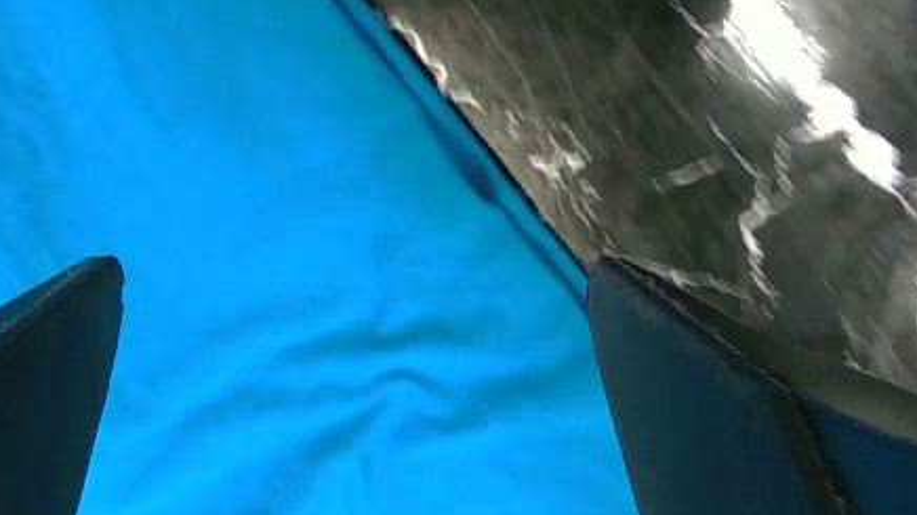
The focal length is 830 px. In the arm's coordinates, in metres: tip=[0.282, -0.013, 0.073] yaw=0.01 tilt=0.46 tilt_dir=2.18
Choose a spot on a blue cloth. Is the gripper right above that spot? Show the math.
Blue cloth: pixel (9, 32)
Going straight down, the gripper lands at: (423, 135)
Offset right in the picture ≈ -0.112 m
Offset up in the picture ≈ 0.018 m
Picture right, in the arm's axes = (cos(yaw), sin(yaw)) = (cos(0.01), sin(0.01)) = (1.000, 0.010)
Picture up, in the arm's axes = (-sin(yaw), cos(yaw)) = (-0.010, 1.000)
Move = offset right × picture right + offset up × picture up = -0.112 × (1.000, 0.010) + 0.018 × (-0.010, 1.000) = (-0.112, 0.017) m
Goal = tip + move = (0.282, -0.013) + (-0.112, 0.017) = (0.170, 0.004) m
Length of the move = √((-0.112)² + 0.017²) = 0.113 m
Lined up (within 0.02 m)? 0.113 ≥ 0.02, so no
